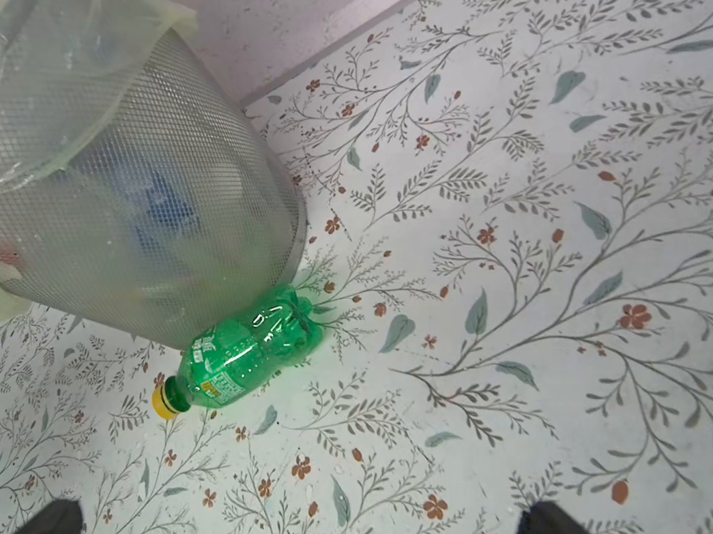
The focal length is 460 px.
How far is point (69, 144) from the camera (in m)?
0.26
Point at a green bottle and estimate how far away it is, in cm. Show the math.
Pixel: (265, 339)
Edges: (214, 326), (254, 389)
Apparent size = sqrt((254 - 214)^2 + (389 - 326)^2) = 75 px
Actual size: about 5.8 cm
Depth = focal length * actual size / apparent size = 460 * 5.8 / 75 = 35.6 cm
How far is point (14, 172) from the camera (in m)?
0.24
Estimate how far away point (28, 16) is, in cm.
22.0
